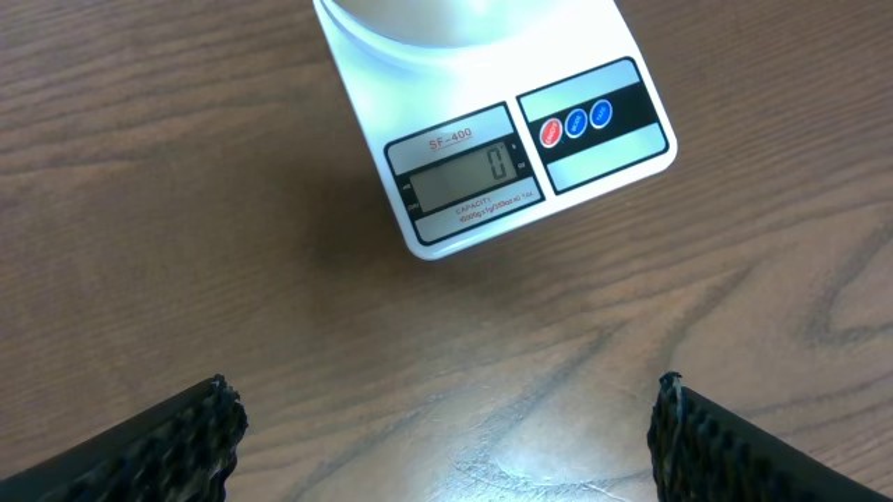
Give the horizontal offset in the image from the fingertips to the digital kitchen scale at (613, 154). Round it.
right: 3 in
Wrist camera view: which way, up or down, to aim the gripper at the digital kitchen scale at (613, 154)?
up
How far past the fingertips, in the pointing direction, is the digital kitchen scale at (613, 154)? Round it.
6 in
The grey LCD at (461, 176): still ahead of the fingertips after they advance 8 in in the direction they face?
no
